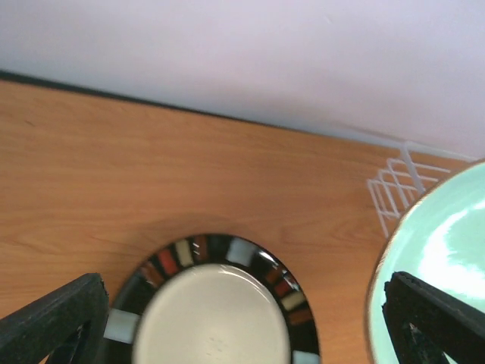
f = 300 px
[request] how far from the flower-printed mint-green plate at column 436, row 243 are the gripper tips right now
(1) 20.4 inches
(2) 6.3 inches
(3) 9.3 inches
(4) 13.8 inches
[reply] (2)
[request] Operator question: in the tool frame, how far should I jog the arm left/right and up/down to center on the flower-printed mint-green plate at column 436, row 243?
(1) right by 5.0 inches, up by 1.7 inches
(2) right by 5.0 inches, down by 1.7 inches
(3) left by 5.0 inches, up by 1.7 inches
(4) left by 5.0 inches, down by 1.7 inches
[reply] (2)
